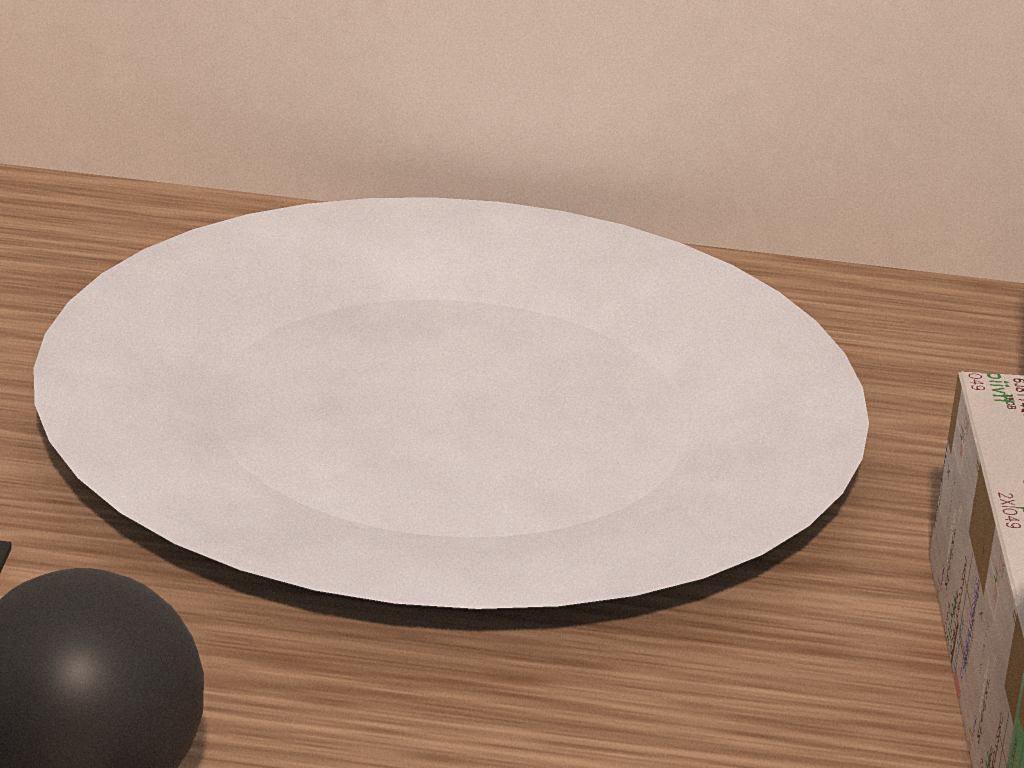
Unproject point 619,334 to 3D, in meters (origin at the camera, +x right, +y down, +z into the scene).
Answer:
(0.035, -0.016, 0.964)

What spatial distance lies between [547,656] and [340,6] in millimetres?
295

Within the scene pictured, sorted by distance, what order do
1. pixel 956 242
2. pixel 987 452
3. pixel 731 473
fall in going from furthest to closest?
pixel 956 242 → pixel 731 473 → pixel 987 452

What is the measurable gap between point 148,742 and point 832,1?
40.2 centimetres

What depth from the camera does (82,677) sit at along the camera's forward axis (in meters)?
0.70

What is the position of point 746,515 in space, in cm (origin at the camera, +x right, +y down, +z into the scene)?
(6.8, 3.8, 85.5)

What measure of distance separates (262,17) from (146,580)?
26.2 cm

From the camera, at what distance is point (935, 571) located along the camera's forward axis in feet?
2.80

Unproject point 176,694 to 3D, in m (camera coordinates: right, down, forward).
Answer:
(-0.081, 0.075, 0.712)

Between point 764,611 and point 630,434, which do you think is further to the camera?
point 630,434

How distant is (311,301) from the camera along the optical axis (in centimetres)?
96.8

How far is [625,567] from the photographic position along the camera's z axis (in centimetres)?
82.6

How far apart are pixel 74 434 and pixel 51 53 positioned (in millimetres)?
215

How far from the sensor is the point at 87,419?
0.88m

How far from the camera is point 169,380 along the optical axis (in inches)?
35.88

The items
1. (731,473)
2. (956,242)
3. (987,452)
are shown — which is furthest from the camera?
(956,242)

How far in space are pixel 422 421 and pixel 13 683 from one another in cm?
23.4

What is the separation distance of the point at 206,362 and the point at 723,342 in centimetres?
16.5

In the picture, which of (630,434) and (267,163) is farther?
(267,163)

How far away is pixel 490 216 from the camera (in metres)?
1.01

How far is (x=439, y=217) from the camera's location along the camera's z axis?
101.1cm

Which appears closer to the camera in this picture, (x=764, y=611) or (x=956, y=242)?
(x=764, y=611)

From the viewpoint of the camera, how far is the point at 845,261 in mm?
1032
